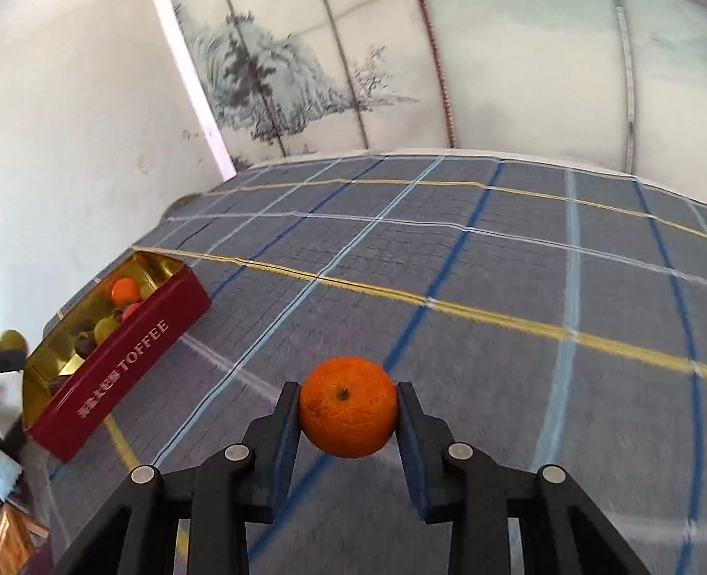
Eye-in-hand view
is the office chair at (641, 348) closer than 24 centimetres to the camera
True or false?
There isn't an office chair in this view.
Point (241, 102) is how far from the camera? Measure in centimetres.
139.3 centimetres
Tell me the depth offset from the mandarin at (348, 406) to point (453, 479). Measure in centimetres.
-3.3 centimetres
